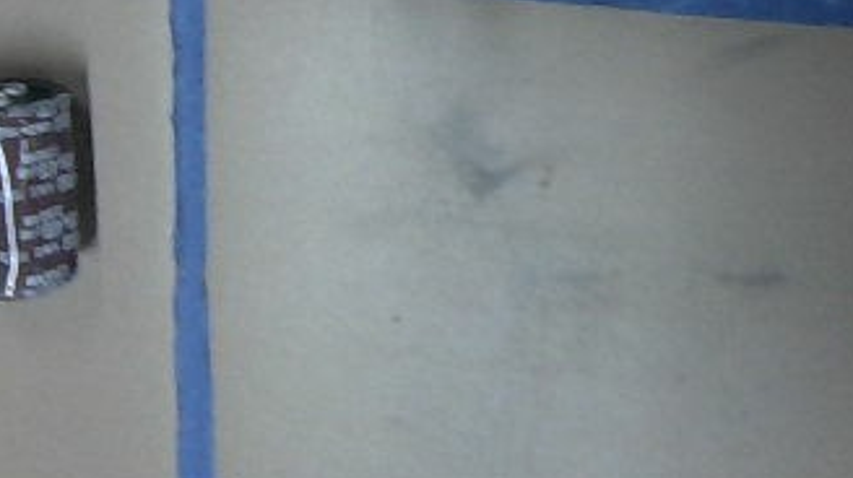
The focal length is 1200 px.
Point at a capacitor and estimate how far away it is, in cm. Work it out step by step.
Position in the image: (11, 136)
Endpoints: (7, 82), (27, 297)
Apparent size = √((27 - 7)² + (297 - 82)²) = 216 px
Physical size ≈ 5.5 cm
Depth = focal length · physical size / apparent size = 1200 · 5.5 / 216 = 30.6 cm
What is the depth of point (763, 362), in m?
0.33
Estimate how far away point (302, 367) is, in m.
0.34
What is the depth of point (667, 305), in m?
0.32
